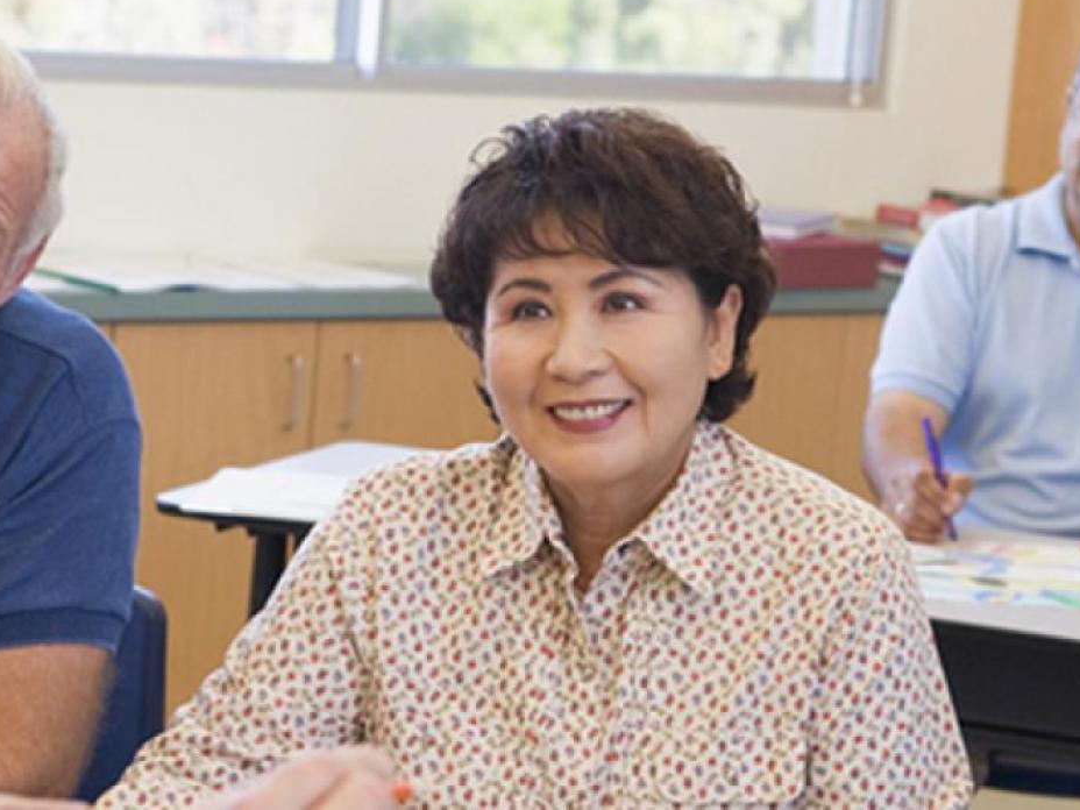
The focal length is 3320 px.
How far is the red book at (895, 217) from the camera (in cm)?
779.4
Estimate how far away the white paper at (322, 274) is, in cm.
645.3
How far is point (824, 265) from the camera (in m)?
7.18
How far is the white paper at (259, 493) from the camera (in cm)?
447.2
